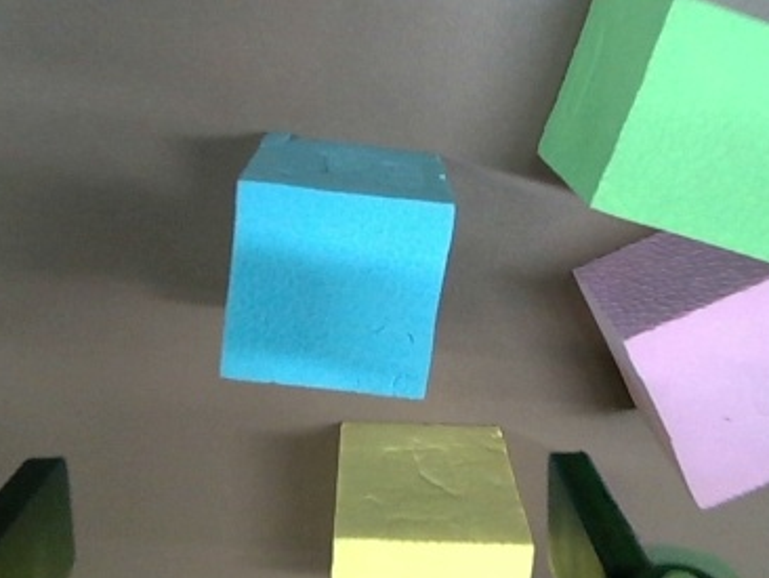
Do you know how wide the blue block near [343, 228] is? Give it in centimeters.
I'd say 5.4 cm.

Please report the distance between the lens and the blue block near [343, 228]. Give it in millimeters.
Its depth is about 211 mm.

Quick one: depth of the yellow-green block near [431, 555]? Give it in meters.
Roughly 0.242 m from the viewpoint.

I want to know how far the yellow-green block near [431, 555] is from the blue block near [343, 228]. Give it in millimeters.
roughly 109 mm

